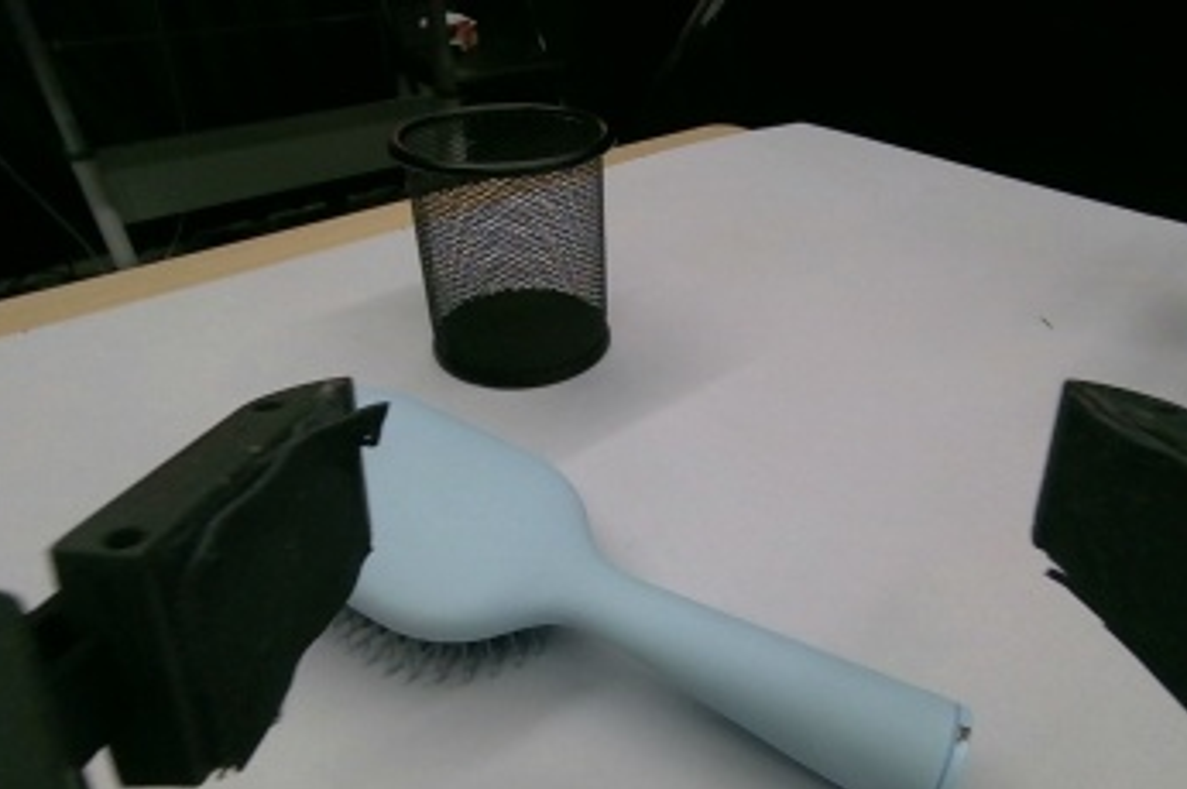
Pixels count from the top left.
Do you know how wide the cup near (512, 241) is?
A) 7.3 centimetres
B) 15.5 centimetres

A

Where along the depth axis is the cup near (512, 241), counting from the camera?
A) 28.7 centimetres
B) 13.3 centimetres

A

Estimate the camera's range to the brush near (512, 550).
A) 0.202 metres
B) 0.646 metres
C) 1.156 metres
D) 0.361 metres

A

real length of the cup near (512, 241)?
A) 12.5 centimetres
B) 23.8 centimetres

A

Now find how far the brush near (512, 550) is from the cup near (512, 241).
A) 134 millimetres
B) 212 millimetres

A

